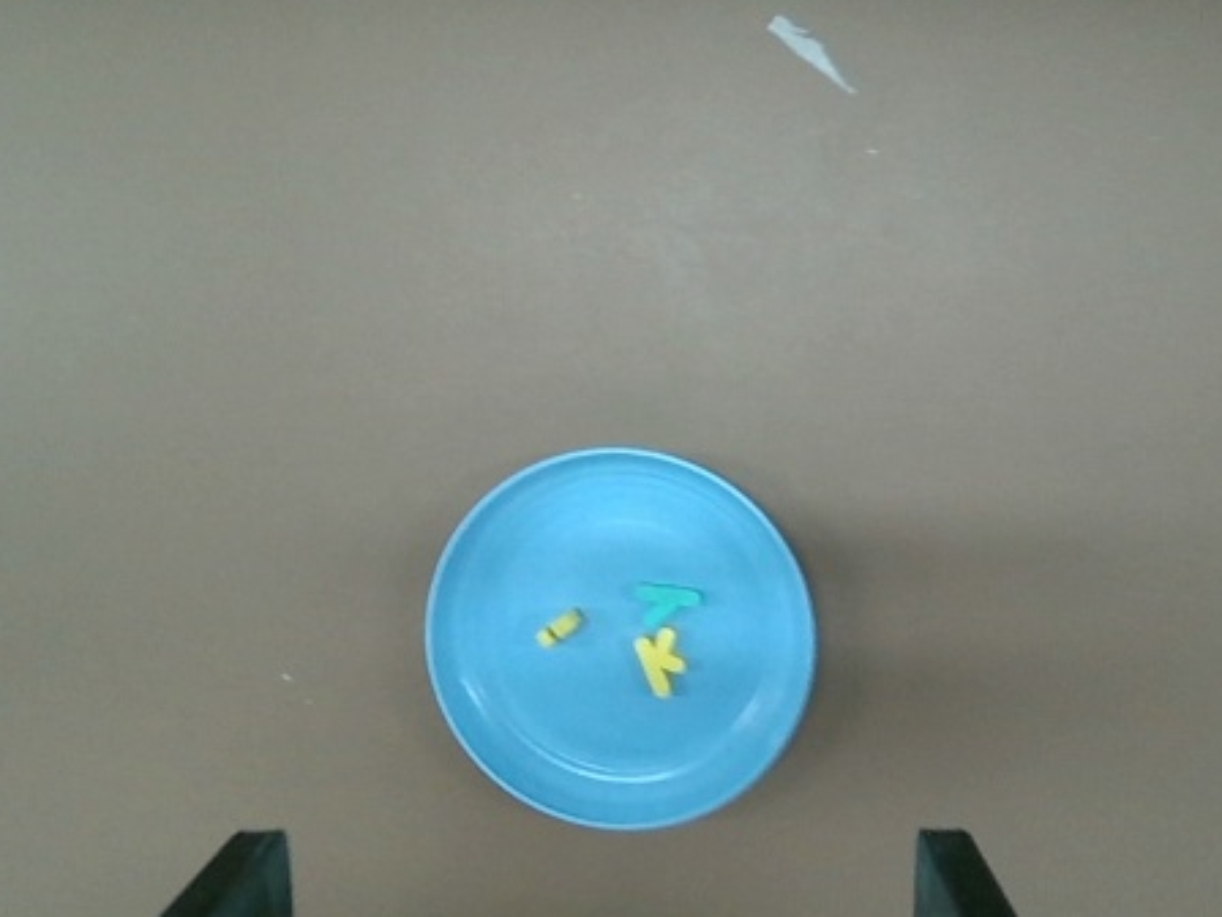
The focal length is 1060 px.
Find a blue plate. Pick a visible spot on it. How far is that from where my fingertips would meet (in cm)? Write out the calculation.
Where the fingertips would meet: pixel (607, 854), depth ≈ 16.4 cm
Blue plate: pixel (565, 721), depth ≈ 55.6 cm
Forward = object depth - fingertip depth = 55.6 - 16.4 = 39.2 cm
Right of the fingertips ≈ -4.6 cm
Down from the fingertips ≈ 7.8 cm
Total distance = sqrt(forward^2 + right^2 + down^2) = sqrt(39.2^2 + (-4.6)^2 + 7.8^2) = 40.2 cm
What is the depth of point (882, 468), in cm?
54.0
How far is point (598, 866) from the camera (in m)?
0.570
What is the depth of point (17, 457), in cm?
57.5
